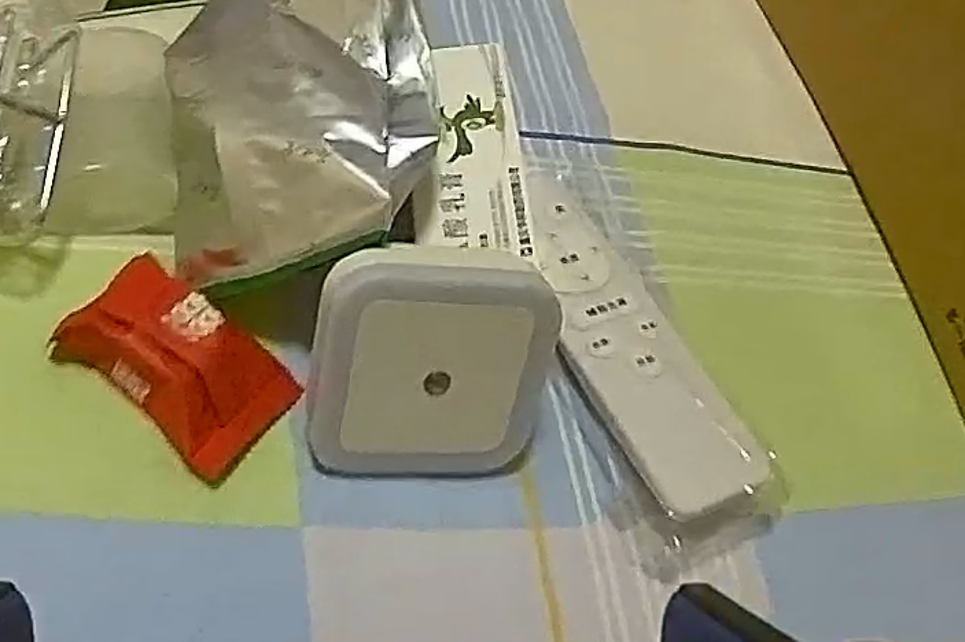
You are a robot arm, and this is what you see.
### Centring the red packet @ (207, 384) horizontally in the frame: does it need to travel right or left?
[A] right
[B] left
[A]

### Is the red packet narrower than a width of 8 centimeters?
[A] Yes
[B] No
[A]

